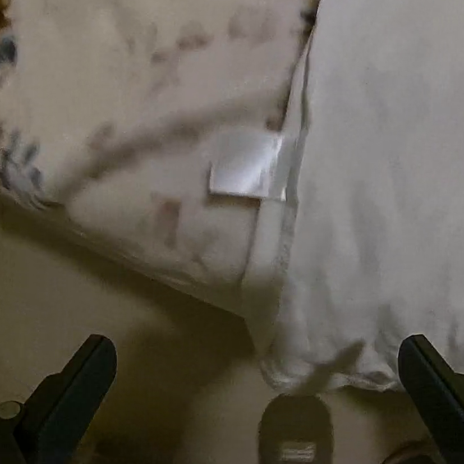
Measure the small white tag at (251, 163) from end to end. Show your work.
Real span ≈ 2.7 cm
Endpoints: (246, 196), (257, 129)
Span in pixels = √((257 − 246)² + (196 − 129)²) = 68 px
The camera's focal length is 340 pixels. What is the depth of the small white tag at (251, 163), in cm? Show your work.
Depth = focal length × real span ÷ span in pixels = 340 × 2.7 ÷ 68 = 13.5 cm
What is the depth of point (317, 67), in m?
0.12
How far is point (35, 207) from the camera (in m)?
0.18
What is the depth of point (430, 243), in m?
0.11
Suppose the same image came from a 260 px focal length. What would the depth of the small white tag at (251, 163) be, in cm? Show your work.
Depth = focal length × real span ÷ span in pixels = 260 × 2.7 ÷ 68 = 10.3 cm
